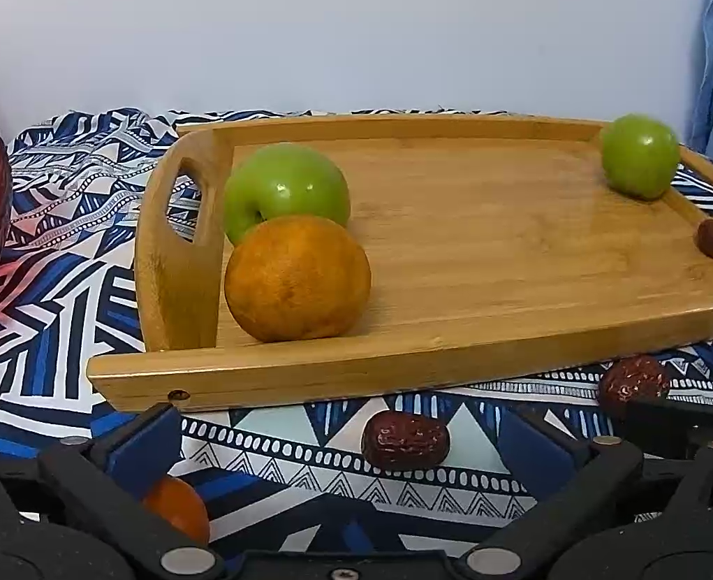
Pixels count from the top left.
- In three-dimensional space, how far apart are the spot at (584, 42) and the spot at (144, 479) (mm)?
= 631
- What's the z-distance of the spot at (525, 182) from the camera (mm)?
= 327
- Tell me how far it is between the spot at (525, 182) and the spot at (389, 30). (in mm)
= 281
- When you look at this photo, can you tell me which of the two, the spot at (144, 479) or the spot at (584, 42), is positioned farther away from the camera that took it?
= spot at (584, 42)
- depth of the spot at (146, 523)
(in mm)
= 67
- Give the depth of the spot at (690, 259) relative to the camera. (in mm)
= 259
- Give me the range from the camera to the spot at (330, 24). (in mm)
= 493
- Find the real distance, not the image one, between the spot at (690, 259) and the spot at (146, 523). (in mm)
= 300
